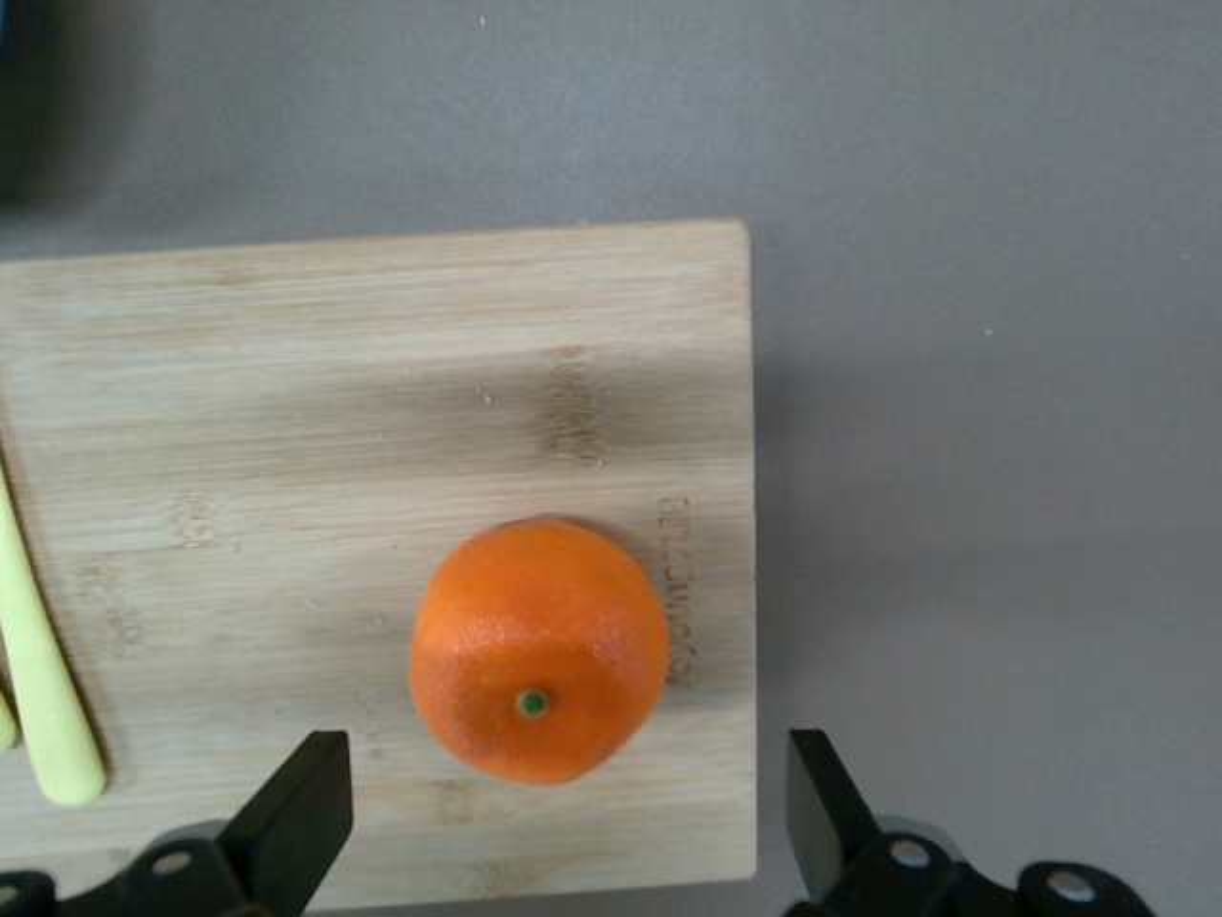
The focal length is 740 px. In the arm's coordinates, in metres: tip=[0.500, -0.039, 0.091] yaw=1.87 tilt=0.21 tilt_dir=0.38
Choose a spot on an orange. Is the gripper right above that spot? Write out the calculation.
Orange: at (541, 640)
Spot straight below the gripper: (574, 677)
Error right in the picture ≈ -0.007 m
Error up in the picture ≈ 0.011 m
Picture right, in the arm's axes = (cos(yaw), sin(yaw)) = (cos(1.87), sin(1.87)) = (-0.295, 0.956)
Picture up, in the arm's axes = (-sin(yaw), cos(yaw)) = (-0.956, -0.295)
Move = error right × picture right + error up × picture up = -0.007 × (-0.295, 0.956) + 0.011 × (-0.956, -0.295) = (-0.008, -0.010) m
New position = tip + move = (0.500, -0.039) + (-0.008, -0.010) = (0.492, -0.049) m
Distance to move = √((-0.008)² + (-0.010)²) = 0.013 m
Lined up (within 0.02 m)? 0.013 < 0.02, so yes
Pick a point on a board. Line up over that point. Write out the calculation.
Board: at (256, 438)
Spot straight below the gripper: (574, 677)
Error right in the picture ≈ -0.097 m
Error up in the picture ≈ 0.052 m
Picture right, in the arm's axes = (cos(yaw), sin(yaw)) = (cos(1.87), sin(1.87)) = (-0.295, 0.956)
Picture up, in the arm's axes = (-sin(yaw), cos(yaw)) = (-0.956, -0.295)
Move = error right × picture right + error up × picture up = -0.097 × (-0.295, 0.956) + 0.052 × (-0.956, -0.295) = (-0.021, -0.108) m
New position = tip + move = (0.500, -0.039) + (-0.021, -0.108) = (0.479, -0.147) m
Distance to move = √((-0.021)² + (-0.108)²) = 0.110 m
Already lined up (within 0.02 m)? 0.110 ≥ 0.02, so no
